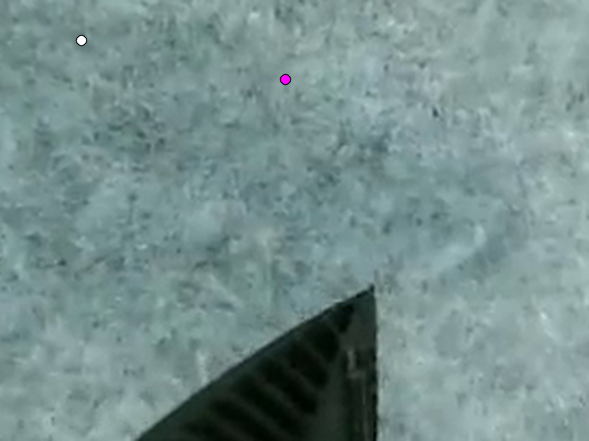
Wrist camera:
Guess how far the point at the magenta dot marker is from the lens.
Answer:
~15.0 centimetres.
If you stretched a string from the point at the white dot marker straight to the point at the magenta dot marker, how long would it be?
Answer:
~3.3 centimetres.
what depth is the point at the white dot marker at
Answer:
~15.7 centimetres.
